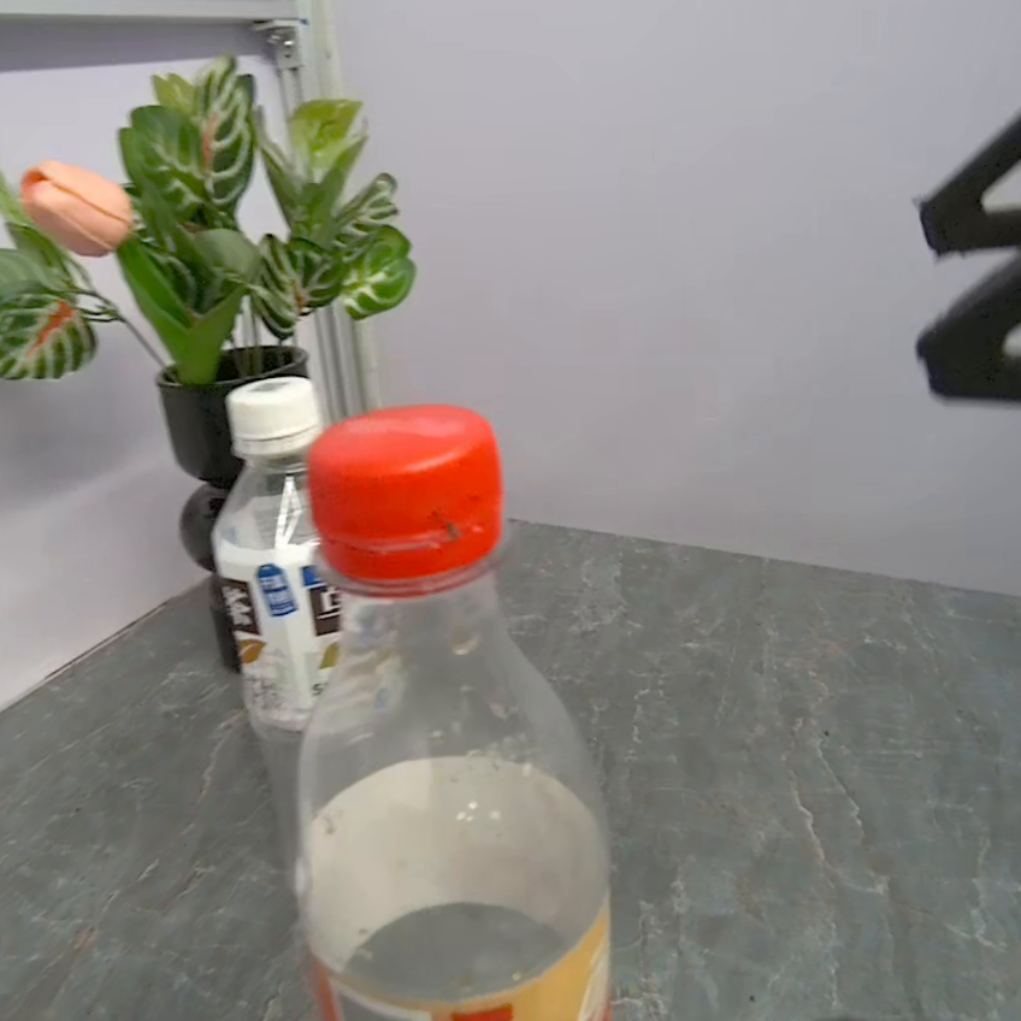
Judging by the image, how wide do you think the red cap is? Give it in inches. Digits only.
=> 1.1
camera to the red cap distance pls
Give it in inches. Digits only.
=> 4.5
